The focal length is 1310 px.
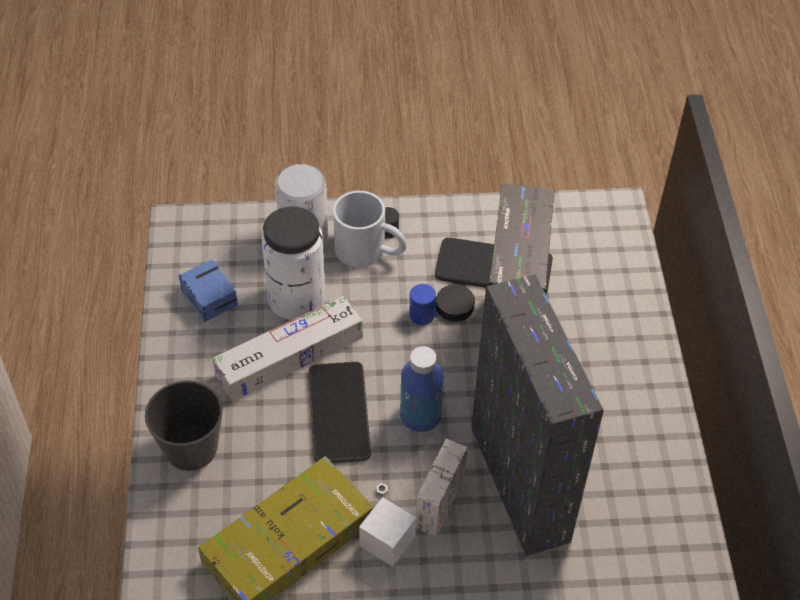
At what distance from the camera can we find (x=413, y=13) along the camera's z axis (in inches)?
118.87

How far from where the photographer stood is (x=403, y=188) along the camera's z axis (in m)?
2.68

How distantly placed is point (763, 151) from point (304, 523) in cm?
164.3

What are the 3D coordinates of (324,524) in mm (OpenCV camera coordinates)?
(-86, 255, 1488)

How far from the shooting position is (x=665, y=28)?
3.00 m

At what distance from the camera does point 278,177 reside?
1.70 m

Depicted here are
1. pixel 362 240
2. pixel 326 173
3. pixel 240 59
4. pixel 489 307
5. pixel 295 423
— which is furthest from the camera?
pixel 240 59

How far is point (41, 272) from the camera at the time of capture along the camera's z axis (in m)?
2.53

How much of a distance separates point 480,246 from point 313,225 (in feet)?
0.90

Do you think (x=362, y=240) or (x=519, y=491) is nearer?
(x=519, y=491)

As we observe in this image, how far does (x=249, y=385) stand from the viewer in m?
1.63

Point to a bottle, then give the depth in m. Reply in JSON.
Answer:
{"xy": [421, 391], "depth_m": 1.543}

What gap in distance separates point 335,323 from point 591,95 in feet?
4.53

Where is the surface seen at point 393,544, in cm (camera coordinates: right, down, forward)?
(-0.7, 27.3, 146.4)

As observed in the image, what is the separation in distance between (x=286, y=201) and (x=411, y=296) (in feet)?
0.66

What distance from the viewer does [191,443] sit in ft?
4.93

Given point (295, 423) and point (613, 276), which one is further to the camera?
point (613, 276)

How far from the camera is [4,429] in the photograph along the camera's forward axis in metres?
2.12
